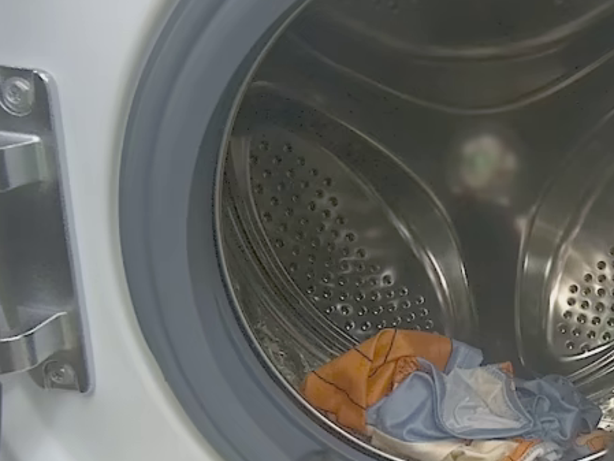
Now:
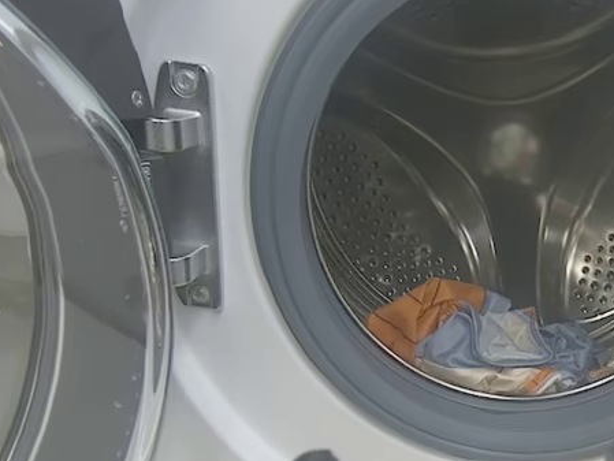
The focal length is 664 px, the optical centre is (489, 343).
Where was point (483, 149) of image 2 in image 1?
[452, 165]
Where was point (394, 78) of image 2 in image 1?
[345, 81]
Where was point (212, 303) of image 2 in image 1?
[78, 383]
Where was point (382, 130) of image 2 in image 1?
[332, 143]
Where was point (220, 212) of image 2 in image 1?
[79, 266]
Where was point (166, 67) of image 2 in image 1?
out of view
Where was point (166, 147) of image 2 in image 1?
out of view
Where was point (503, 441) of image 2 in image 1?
out of view
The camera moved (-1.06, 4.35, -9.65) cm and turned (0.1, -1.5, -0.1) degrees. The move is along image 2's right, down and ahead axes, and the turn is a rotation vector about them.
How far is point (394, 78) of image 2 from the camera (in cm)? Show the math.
In image 1: (345, 81)
Lens distortion: small
Corrected for the turn = (345, 81) rotated by (-0.1, 1.5, 0.1) degrees = (364, 83)
Shift in x = 364 − 394 = -30 px
Pixels from centre = 364 − 489 = -125 px
Depth = (focal length × move right − pixels from centre × move ahead) / shift = (664 × (-1.06) − (-125) × (-9.65)) / (-30) = (-703.84 − 1206.25) / (-30) = -1910.09 / (-30) = 63.7 cm
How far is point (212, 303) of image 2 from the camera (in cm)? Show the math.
In image 1: (78, 383)
Lens distortion: small
Corrected for the turn = (78, 383) rotated by (-0.1, 1.5, 0.1) degrees = (102, 383)
Shift in x = 102 − 212 = -110 px
Pixels from centre = 102 − 489 = -387 px
Depth = (focal length × move right − pixels from centre × move ahead) / shift = (664 × (-1.06) − (-387) × (-9.65)) / (-110) = (-703.84 − 3734.55) / (-110) = -4438.39 / (-110) = 40.3 cm
